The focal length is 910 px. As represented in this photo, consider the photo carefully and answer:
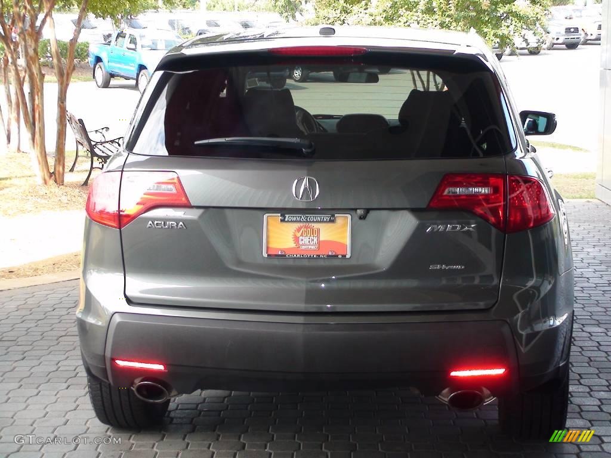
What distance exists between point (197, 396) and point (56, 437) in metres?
0.81

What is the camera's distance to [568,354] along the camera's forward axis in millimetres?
3732

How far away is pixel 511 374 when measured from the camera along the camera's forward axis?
3463mm

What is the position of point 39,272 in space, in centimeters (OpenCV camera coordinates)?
(-236, 39, 806)

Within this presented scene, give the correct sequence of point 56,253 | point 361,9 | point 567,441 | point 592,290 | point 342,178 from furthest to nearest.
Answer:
1. point 361,9
2. point 56,253
3. point 592,290
4. point 567,441
5. point 342,178

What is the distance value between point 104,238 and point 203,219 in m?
0.43

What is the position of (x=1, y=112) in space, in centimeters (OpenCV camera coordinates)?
(-539, -207, 1617)

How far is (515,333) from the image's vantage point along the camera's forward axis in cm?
340

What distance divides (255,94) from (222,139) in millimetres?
430

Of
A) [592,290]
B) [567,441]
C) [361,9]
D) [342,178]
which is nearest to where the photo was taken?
[342,178]

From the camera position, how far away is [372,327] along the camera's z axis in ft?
10.9

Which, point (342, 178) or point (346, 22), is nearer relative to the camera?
point (342, 178)

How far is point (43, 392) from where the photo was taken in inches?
193

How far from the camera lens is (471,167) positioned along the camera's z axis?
11.2ft

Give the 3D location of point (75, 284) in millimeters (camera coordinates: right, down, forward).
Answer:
(-1904, 457, 7543)

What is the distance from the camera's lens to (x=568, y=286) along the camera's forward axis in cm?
370

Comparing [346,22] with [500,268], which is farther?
[346,22]

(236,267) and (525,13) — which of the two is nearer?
(236,267)

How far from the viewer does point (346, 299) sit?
3.34m

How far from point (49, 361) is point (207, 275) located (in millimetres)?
2453

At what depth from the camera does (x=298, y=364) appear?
336 centimetres

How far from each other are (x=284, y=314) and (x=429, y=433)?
1.29 metres

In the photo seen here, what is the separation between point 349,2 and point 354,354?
66.0 ft
